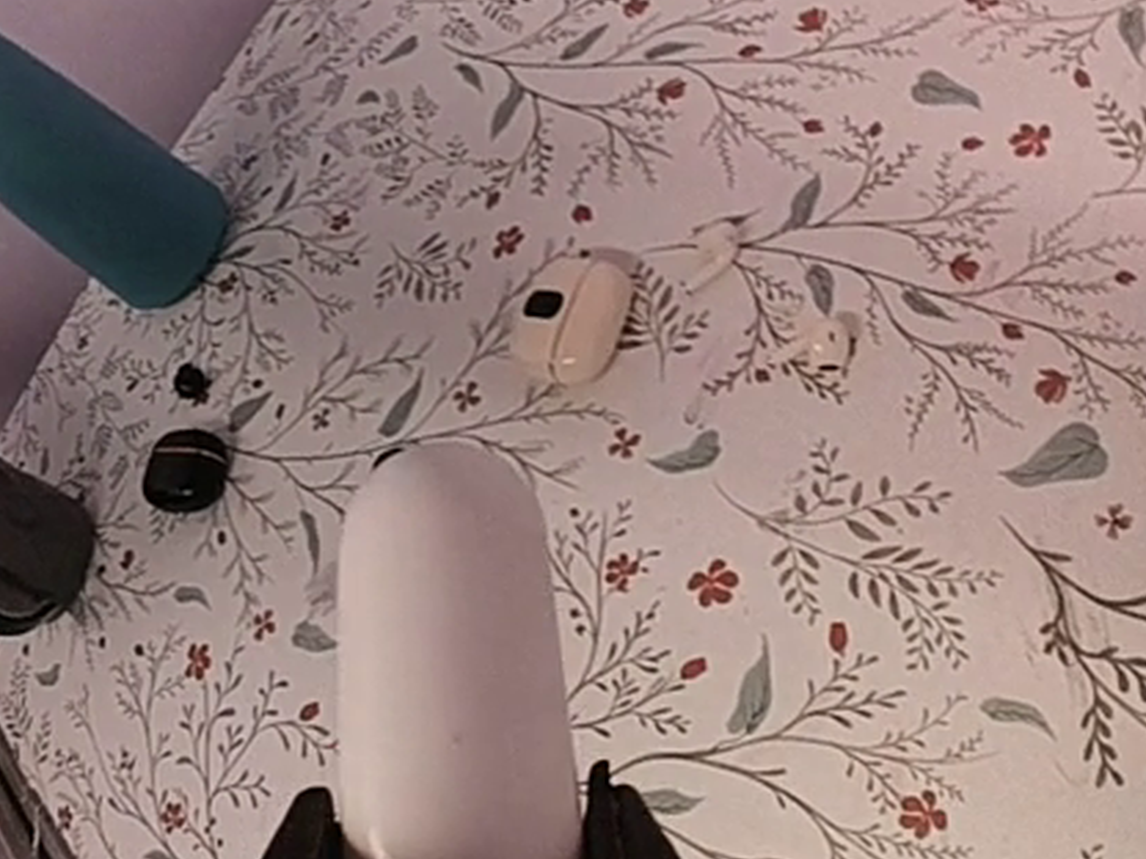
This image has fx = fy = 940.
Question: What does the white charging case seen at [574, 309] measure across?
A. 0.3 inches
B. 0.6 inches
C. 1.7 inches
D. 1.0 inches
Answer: C

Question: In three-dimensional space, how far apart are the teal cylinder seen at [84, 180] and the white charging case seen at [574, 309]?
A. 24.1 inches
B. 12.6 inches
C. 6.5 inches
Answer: B

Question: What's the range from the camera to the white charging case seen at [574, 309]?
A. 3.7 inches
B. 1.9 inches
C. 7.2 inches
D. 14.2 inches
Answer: D

